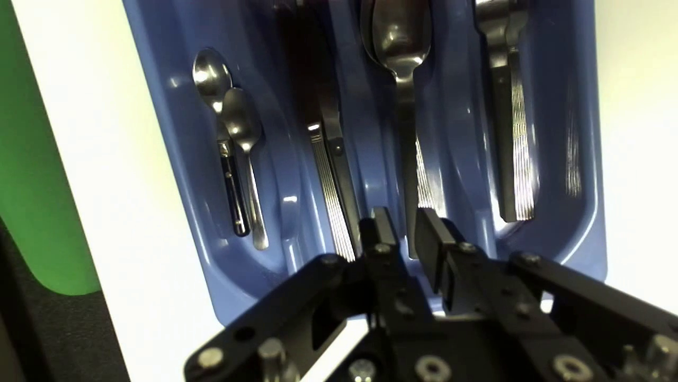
Find the depth of the spot at [41, 27]. Give it in cm.
Answer:
Roughly 30.6 cm
need distance the spot at [295, 60] to the spot at [36, 331]
Give it in cm.
Answer:
Roughly 185.3 cm
What is the depth value of the spot at [640, 365]? Give it in cm.
Answer:
Roughly 9.0 cm
For the log: distance between the spot at [340, 71] and the spot at [41, 27]? Give it in cm.
Answer:
Roughly 26.2 cm
Would you say the spot at [340, 71] sits under 50 cm away from the camera?
Answer:
Yes
Looking at this photo, is the spot at [117, 148] or the spot at [295, 60] farther from where the picture was taken?
Answer:
The spot at [117, 148]
Check which of the spot at [36, 331] and the spot at [202, 239] is farther from the camera.
Answer:
The spot at [36, 331]
How far would I have to move to get from the spot at [640, 365] to the spot at [117, 148] in a straight line? Give it in cm.
Answer:
Roughly 36.4 cm
